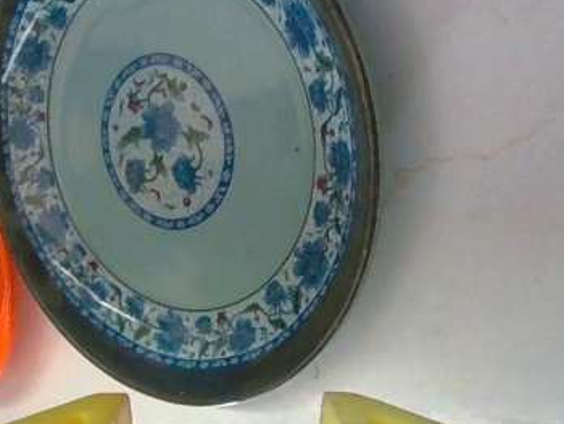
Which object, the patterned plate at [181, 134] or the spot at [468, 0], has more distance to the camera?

The patterned plate at [181, 134].

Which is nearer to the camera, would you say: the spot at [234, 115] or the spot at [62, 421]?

The spot at [62, 421].

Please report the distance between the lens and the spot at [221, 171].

About 18.0cm.

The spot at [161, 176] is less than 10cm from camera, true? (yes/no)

No.

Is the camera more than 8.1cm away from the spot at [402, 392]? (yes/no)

Yes.

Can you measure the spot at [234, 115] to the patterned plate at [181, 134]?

About 2.1cm.

